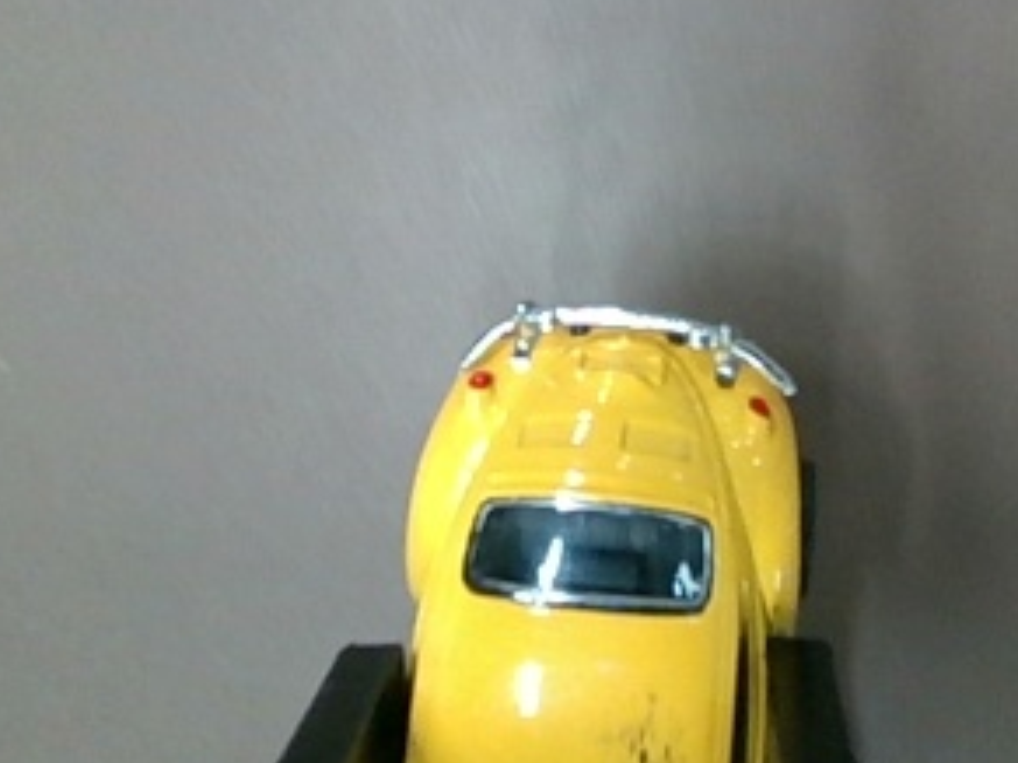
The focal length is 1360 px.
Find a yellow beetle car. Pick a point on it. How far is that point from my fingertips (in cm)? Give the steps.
Where the fingertips would meet: pixel (580, 717), depth ≈ 16.4 cm
Yellow beetle car: pixel (603, 519), depth ≈ 14.3 cm
Ahead = object depth − fingertip depth = 14.3 − 16.4 = -2.1 cm
Right of the fingertips ≈ 0.4 cm
Down from the fingertips ≈ -2.9 cm
Straight-line distance = √(ahead² + right² + down²) = √((-2.1)² + 0.4² + (-2.9)²) = 3.6 cm
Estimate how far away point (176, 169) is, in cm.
22.6
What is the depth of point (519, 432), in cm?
15.1
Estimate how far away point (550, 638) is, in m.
0.138
